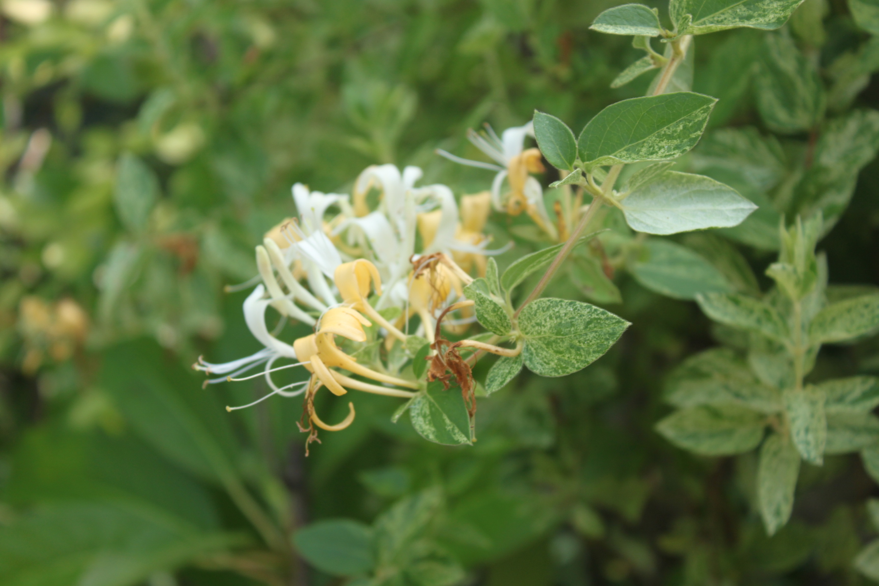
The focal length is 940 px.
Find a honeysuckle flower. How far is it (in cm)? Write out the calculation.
Location: (512, 171)
Endpoints: (486, 125), (554, 237)
Size in pixels = √((554 - 486)² + (237 - 125)²) = 131 px
Physical size ≈ 4.2 cm
Distance from the camera = focal length × physical size / size in pixels = 940 × 4.2 / 131 = 30.1 cm
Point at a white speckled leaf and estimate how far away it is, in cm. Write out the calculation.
Location: (684, 205)
Endpoints: (622, 206), (752, 203)
Size in pixels = √((752 - 622)² + (206 - 203)²) = 130 px
Physical size ≈ 3.3 cm
Distance from the camera = focal length × physical size / size in pixels = 940 × 3.3 / 130 = 23.9 cm
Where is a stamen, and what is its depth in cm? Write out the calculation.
Location: (265, 371)
Endpoints: (227, 380), (310, 361)
Size in pixels = √((310 - 227)² + (380 - 361)²) = 85 px
Physical size ≈ 2.5 cm
Distance from the camera = focal length × physical size / size in pixels = 940 × 2.5 / 85 = 27.6 cm
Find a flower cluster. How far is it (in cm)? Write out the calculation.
Location: (375, 278)
Endpoints: (228, 409), (533, 148)
Size in pixels = √((533 - 228)² + (409 - 148)²) = 401 px
Physical size ≈ 11.9 cm
Distance from the camera = focal length × physical size / size in pixels = 940 × 11.9 / 401 = 27.9 cm
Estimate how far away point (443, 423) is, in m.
0.238
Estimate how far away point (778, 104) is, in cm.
34.1
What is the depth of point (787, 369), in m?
0.313
